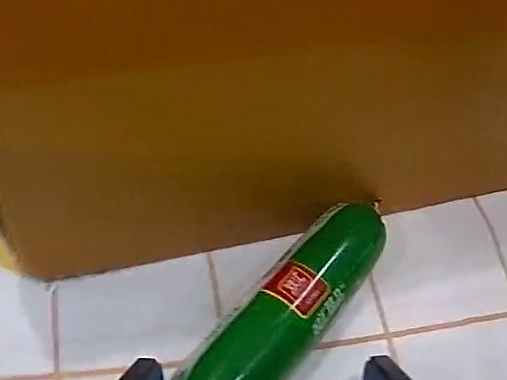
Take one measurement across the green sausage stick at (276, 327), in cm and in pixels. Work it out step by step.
Physical span ~ 2.0 cm
Edges: (247, 302), (306, 353)
Span in the image = sqrt((306 - 247)**2 + (353 - 302)**2) = 78 px
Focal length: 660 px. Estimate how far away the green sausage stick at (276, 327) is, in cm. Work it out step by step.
Distance = focal length * physical span / span in the image = 660 * 2.0 / 78 = 16.9 cm
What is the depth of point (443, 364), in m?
0.19
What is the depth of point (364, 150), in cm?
18.2
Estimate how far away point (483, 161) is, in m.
0.21
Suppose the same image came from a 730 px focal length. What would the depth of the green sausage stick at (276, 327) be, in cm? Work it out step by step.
Distance = focal length * physical span / span in the image = 730 * 2.0 / 78 = 18.7 cm
